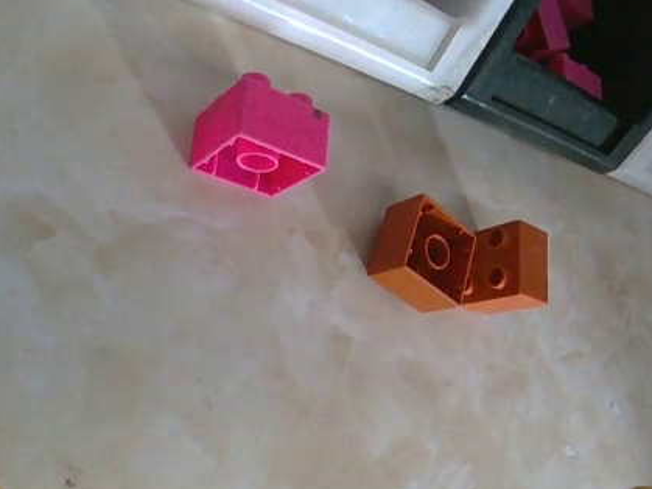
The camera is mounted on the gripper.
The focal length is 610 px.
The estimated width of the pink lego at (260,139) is 41 mm.
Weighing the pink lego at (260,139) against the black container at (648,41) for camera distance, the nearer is the pink lego.
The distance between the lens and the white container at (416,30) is 209 mm.
